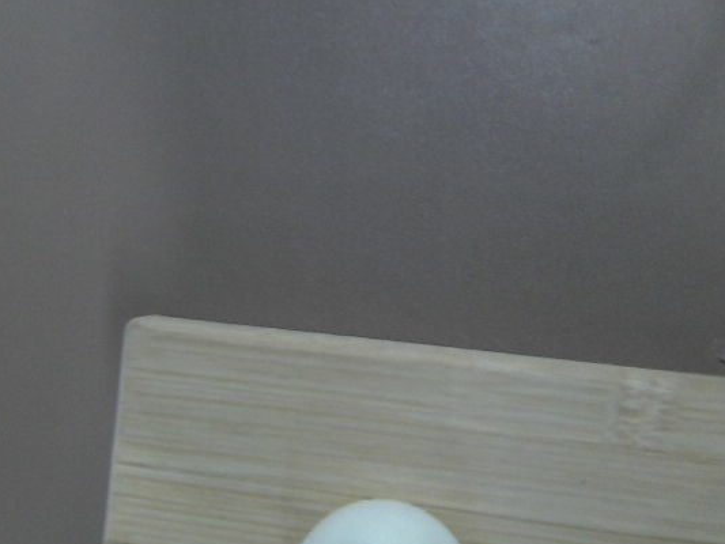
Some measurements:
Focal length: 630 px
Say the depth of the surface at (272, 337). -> roughly 7.0 inches
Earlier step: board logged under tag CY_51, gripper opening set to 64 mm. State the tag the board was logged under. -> CY_51
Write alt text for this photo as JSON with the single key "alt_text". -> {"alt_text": "A pale wooden board on a plain grey surface, with a smooth rounded object partly visible at the bottom edge."}
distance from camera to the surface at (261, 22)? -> roughly 7.7 inches
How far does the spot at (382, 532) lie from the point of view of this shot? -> roughly 6.2 inches
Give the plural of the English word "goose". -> Geese
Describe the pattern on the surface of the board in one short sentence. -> The board has fine, roughly parallel streaks of wood grain running along it.
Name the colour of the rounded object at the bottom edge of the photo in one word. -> White
